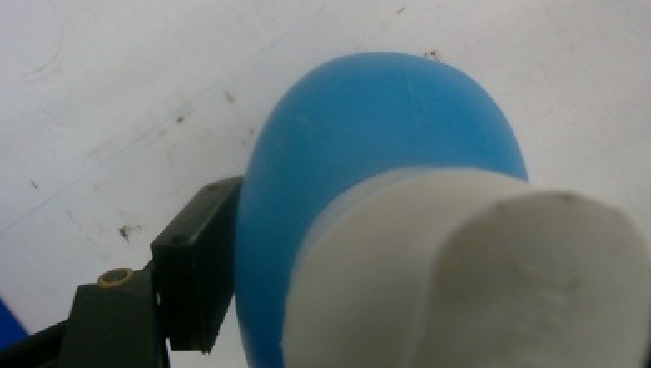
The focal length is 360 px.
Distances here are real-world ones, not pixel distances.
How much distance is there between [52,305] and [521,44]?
1.071 feet

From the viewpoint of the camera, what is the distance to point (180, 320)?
0.234 feet

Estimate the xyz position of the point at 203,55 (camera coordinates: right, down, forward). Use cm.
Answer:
(-7.0, -7.4, 20.8)

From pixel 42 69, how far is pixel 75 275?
0.122 metres

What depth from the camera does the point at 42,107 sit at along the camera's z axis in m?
0.205

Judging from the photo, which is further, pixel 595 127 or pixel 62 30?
pixel 595 127

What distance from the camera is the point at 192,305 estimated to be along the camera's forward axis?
71 millimetres

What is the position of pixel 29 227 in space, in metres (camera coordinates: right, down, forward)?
(-0.176, 0.026, 0.211)

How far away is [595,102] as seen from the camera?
0.225m

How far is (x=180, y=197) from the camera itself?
8.45 inches

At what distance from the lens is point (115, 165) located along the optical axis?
211 mm

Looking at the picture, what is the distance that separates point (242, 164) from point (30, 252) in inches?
5.40

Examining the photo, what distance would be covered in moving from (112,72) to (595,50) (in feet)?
0.946

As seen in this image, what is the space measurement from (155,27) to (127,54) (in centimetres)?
2.2

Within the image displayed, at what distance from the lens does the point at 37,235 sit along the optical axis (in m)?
0.212

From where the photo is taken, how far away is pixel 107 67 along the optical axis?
0.205 meters

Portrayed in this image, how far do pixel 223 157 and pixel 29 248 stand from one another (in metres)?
0.129

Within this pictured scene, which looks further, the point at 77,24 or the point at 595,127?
the point at 595,127

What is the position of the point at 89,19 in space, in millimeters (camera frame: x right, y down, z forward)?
(-133, -93, 202)

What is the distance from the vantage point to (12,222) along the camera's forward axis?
0.689 feet
